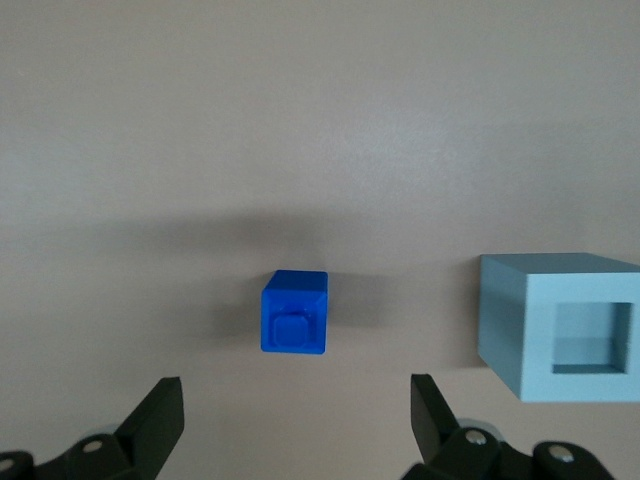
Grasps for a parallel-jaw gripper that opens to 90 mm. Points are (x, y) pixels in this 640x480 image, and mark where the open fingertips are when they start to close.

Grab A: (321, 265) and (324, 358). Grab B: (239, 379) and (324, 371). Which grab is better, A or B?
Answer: A

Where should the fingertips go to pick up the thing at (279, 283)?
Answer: [[253, 309], [341, 314]]

